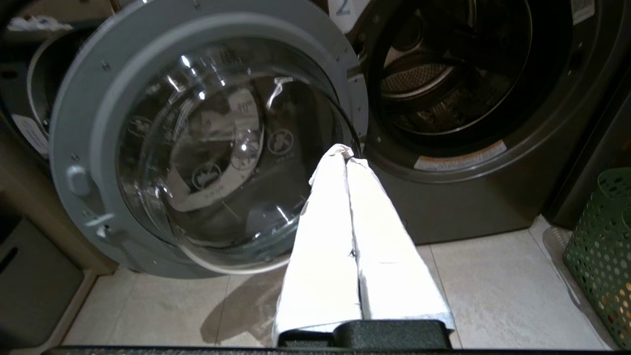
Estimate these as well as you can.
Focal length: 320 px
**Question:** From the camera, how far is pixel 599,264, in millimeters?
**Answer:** Around 819 mm.

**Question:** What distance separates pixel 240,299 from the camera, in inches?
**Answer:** Estimated at 40.5 in.

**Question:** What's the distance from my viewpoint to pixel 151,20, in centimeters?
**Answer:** The camera is 38.7 cm from pixel 151,20.

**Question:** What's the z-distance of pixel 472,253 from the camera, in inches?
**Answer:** It's roughly 41.2 in from the lens.

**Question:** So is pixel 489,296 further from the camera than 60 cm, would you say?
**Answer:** yes

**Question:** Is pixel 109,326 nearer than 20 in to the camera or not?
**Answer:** no

